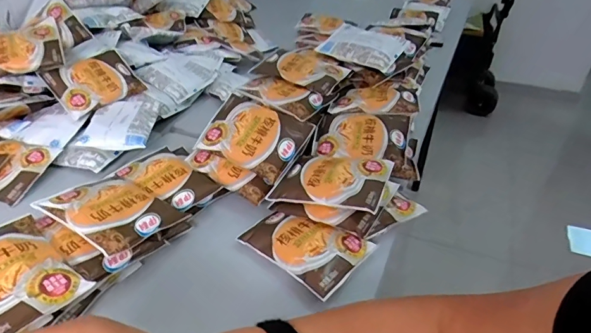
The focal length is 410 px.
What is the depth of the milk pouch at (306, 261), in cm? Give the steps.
Edge pixels: (264, 217), (348, 277)
Actual size: about 11.7 cm
Size in pixels = sqrt((348 - 264)^2 + (277 - 217)^2) = 103 px
Depth = focal length * actual size / size in pixels = 410 * 11.7 / 103 = 46.6 cm
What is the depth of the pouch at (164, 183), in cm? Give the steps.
Edge pixels: (107, 176), (221, 188)
Actual size: about 14.6 cm
Size in pixels = sqrt((221 - 107)^2 + (188 - 176)^2) = 115 px
Depth = focal length * actual size / size in pixels = 410 * 14.6 / 115 = 52.1 cm
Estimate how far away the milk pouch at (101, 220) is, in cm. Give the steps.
Edge pixels: (31, 205), (189, 215)
Actual size: about 17.2 cm
Size in pixels = sqrt((189 - 31)^2 + (215 - 205)^2) = 158 px
Depth = focal length * actual size / size in pixels = 410 * 17.2 / 158 = 44.6 cm
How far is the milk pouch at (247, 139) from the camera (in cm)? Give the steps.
Edge pixels: (213, 117), (295, 157)
Actual size: about 12.3 cm
Size in pixels = sqrt((295 - 213)^2 + (157 - 117)^2) = 91 px
Depth = focal length * actual size / size in pixels = 410 * 12.3 / 91 = 55.4 cm
